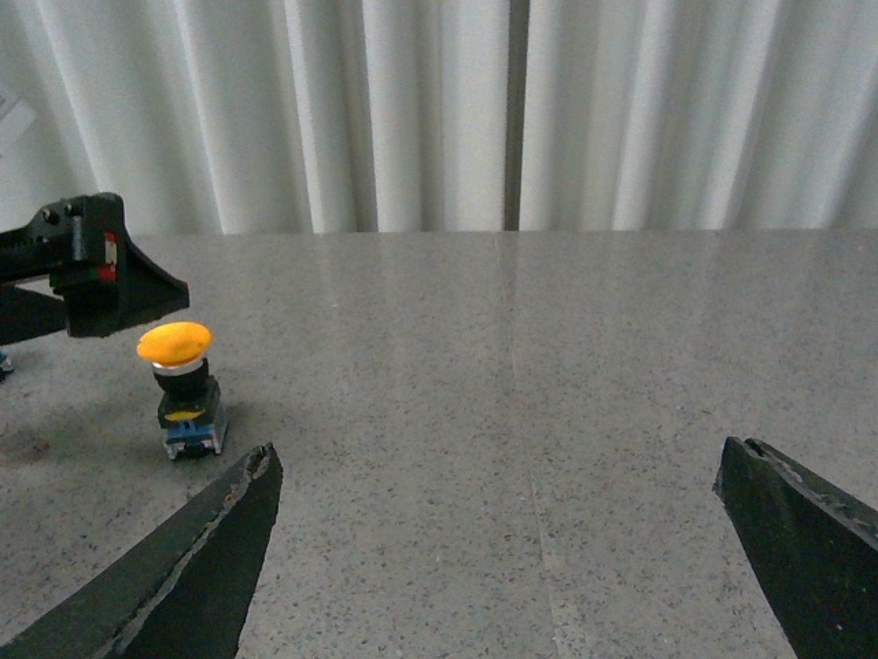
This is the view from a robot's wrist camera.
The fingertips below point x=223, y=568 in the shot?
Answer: no
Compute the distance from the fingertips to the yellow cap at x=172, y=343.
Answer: around 0.255 metres
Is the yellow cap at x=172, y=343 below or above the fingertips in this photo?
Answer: above
